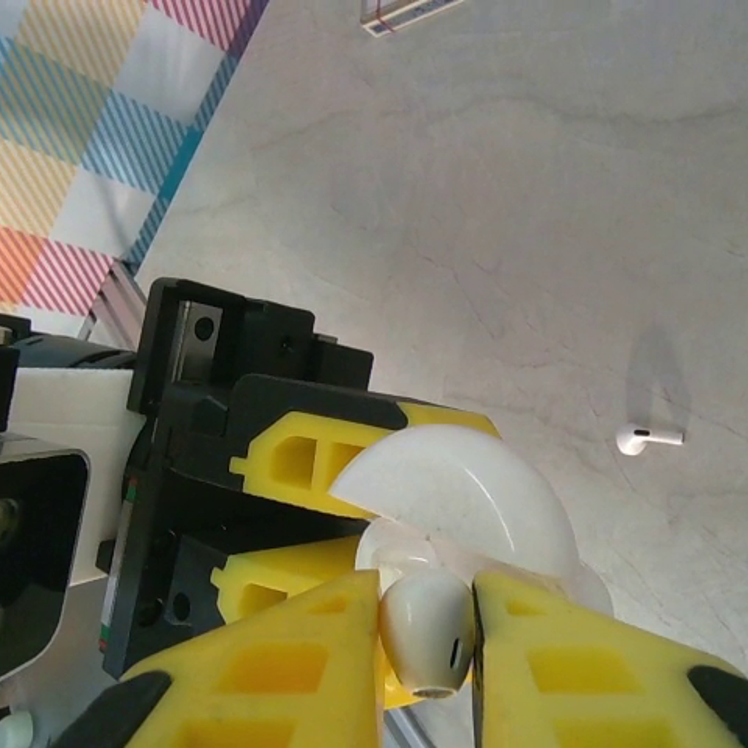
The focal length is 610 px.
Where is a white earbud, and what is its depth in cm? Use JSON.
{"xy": [631, 437], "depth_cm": 31.5}
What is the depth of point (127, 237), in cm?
70.5
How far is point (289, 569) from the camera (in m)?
0.128
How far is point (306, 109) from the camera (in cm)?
53.0
